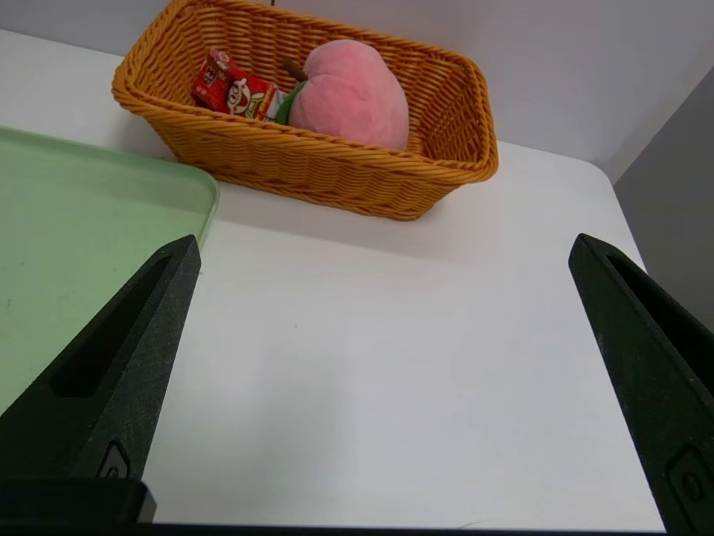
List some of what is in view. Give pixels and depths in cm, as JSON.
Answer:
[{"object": "orange basket", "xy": [309, 160], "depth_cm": 36.6}]

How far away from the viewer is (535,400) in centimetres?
34.7

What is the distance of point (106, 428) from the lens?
6.8 centimetres

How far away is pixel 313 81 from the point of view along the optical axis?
0.396 meters

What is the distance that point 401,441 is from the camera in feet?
1.006

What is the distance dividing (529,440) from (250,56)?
16.48 inches

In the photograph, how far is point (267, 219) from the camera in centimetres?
40.2

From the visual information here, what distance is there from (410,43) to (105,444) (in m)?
0.475

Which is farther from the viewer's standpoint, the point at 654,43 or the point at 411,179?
the point at 654,43

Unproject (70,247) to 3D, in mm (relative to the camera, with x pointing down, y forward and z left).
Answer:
(-15, 340, 207)

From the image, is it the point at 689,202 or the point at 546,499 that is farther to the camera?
the point at 689,202

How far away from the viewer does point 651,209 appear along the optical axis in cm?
64.7

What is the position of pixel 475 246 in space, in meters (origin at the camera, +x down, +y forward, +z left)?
(-0.019, 0.435, -0.105)

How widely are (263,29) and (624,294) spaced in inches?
17.98

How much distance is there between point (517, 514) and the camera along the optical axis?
0.293m

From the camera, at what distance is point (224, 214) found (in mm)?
395

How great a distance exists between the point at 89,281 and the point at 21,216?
3.24 inches

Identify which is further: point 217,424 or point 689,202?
point 689,202
